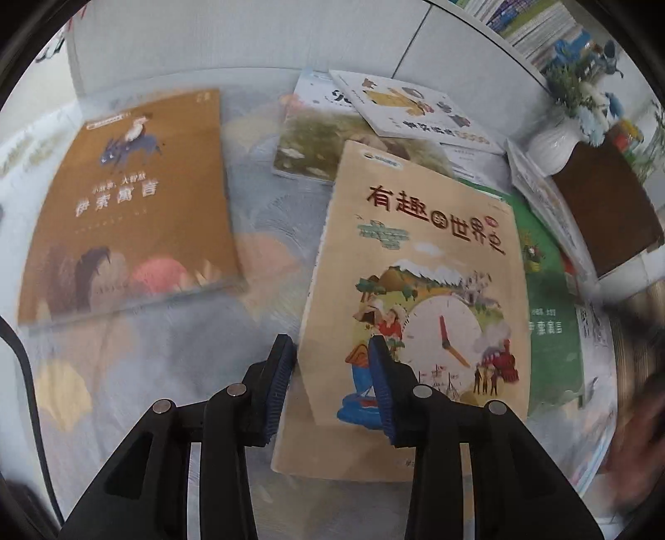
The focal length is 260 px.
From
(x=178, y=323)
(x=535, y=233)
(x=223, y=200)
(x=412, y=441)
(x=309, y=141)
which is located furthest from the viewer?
(x=535, y=233)

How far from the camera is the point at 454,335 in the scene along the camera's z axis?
0.516 ft

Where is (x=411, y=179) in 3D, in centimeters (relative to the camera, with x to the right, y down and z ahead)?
(6.9, -8.3, 20.0)

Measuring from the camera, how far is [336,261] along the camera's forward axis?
0.511 ft

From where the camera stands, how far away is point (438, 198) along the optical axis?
200mm

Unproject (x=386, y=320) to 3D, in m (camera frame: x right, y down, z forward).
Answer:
(0.034, 0.026, 0.151)

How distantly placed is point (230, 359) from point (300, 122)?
0.643 feet

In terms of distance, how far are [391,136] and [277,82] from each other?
0.482 feet

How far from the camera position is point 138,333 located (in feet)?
0.342

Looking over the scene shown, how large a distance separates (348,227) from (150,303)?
0.428 feet

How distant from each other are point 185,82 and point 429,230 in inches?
12.63

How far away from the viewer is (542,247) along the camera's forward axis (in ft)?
0.705

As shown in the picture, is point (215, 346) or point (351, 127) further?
point (351, 127)

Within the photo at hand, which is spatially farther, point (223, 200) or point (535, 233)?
point (535, 233)

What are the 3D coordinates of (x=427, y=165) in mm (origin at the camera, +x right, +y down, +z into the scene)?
(89, -103, 208)

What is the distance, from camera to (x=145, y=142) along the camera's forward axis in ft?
0.496

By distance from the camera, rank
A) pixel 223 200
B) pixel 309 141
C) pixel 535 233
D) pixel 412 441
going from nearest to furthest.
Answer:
1. pixel 412 441
2. pixel 223 200
3. pixel 309 141
4. pixel 535 233

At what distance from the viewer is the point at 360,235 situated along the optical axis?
0.169 meters

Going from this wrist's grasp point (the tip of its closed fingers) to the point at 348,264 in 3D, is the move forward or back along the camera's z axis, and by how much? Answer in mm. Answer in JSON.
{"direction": "forward", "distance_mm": 28}

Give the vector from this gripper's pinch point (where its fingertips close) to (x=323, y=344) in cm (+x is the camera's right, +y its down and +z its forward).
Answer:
(-0.4, 0.1, 0.4)

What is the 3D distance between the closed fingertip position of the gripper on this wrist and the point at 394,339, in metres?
0.041

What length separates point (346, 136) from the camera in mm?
199

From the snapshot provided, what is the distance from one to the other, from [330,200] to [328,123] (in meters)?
0.096

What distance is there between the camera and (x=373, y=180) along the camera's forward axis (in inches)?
7.45

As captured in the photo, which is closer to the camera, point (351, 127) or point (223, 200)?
point (223, 200)

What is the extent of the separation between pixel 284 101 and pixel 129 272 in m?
0.209

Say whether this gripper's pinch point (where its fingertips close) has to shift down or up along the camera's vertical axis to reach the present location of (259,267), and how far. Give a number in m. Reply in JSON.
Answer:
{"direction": "up", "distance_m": 0.040}
